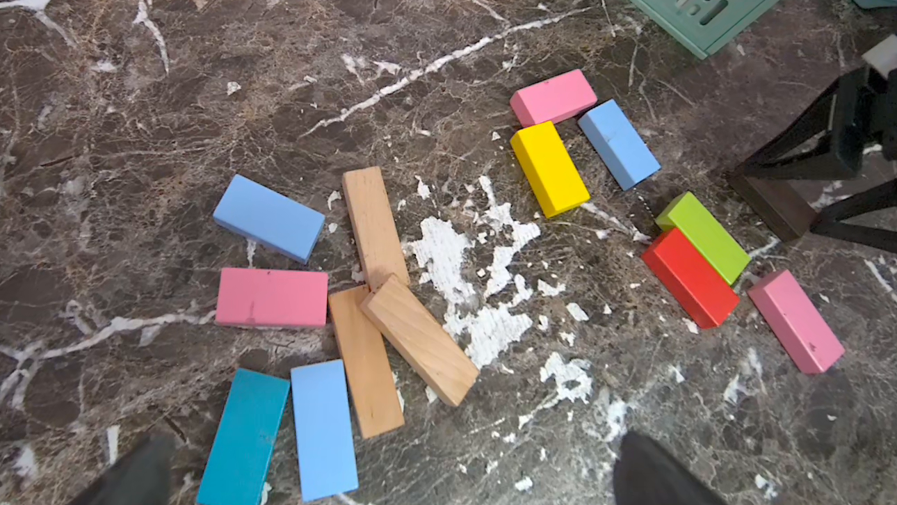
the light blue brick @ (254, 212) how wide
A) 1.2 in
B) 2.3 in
A) 1.2 in
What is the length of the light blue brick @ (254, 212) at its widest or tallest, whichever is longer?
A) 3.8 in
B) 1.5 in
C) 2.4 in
C) 2.4 in
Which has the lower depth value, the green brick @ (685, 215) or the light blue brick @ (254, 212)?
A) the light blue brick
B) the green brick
A) the light blue brick
